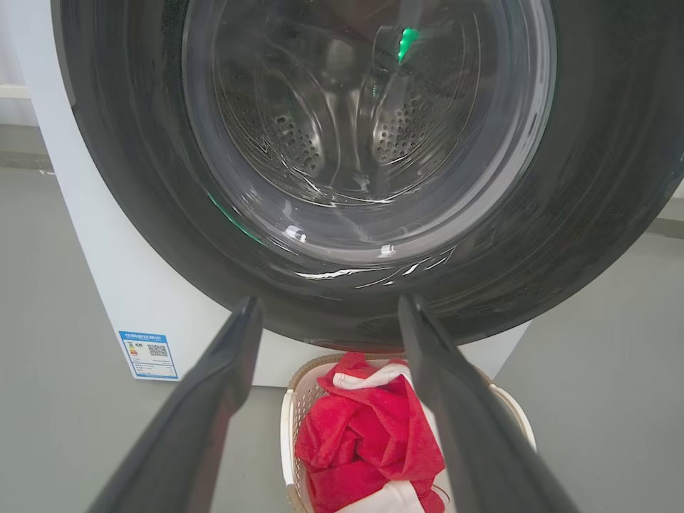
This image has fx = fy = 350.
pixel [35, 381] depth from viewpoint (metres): 0.53
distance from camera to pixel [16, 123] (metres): 0.98
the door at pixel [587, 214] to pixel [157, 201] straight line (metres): 0.38
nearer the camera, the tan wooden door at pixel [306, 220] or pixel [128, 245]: no tan wooden door in this image
